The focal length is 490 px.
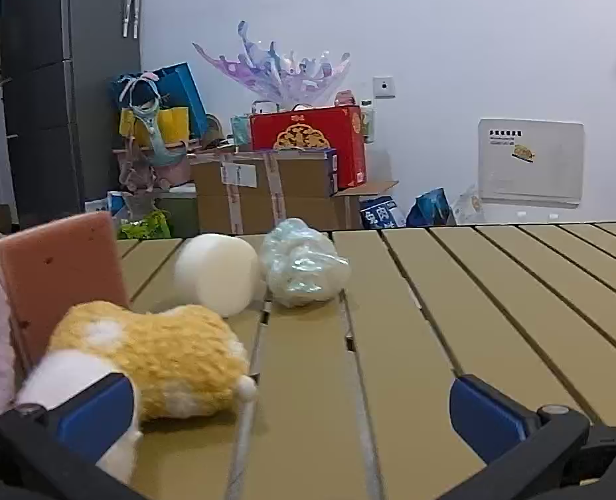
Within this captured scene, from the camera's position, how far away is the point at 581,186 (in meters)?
1.774

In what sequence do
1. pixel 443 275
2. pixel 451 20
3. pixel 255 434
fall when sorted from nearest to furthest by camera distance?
pixel 255 434
pixel 443 275
pixel 451 20

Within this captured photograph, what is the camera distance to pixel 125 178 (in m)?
2.071

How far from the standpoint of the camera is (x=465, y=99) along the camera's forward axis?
1.867m

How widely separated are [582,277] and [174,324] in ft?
1.187

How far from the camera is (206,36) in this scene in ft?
7.164

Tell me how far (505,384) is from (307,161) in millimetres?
1337

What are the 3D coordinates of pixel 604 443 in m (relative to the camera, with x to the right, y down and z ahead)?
(0.058, 0.037, 0.078)

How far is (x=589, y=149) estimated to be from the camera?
1728 mm

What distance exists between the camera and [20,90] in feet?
6.538

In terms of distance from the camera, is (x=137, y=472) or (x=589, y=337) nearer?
(x=137, y=472)

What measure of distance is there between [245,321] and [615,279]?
0.330 m

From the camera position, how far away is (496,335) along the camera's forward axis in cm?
31.3

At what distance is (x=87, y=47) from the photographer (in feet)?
6.436

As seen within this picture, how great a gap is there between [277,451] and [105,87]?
2.278 metres

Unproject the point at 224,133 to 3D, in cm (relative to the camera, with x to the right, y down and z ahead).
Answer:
(-37.9, -53.4, 219.8)

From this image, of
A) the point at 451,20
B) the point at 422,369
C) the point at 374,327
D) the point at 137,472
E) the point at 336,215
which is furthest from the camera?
the point at 451,20

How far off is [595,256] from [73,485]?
51.9 centimetres

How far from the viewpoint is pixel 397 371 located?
279 mm

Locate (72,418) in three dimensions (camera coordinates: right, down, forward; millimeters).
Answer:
(-50, 35, 92)

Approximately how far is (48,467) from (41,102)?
7.704 feet

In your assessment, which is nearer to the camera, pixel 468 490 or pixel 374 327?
pixel 468 490

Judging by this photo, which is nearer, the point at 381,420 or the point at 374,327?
the point at 381,420
